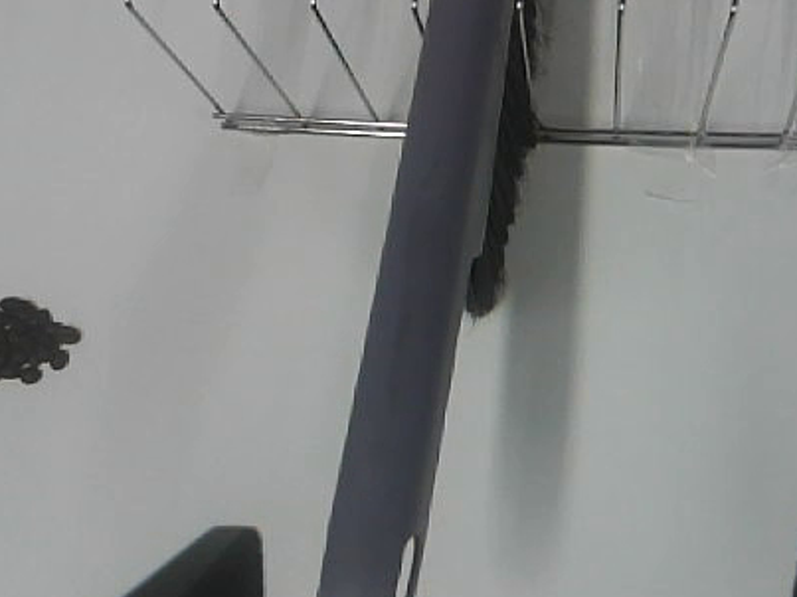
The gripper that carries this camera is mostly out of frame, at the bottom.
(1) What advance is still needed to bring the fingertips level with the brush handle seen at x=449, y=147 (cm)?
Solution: 23.0cm or so.
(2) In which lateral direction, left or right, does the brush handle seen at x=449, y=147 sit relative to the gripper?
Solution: left
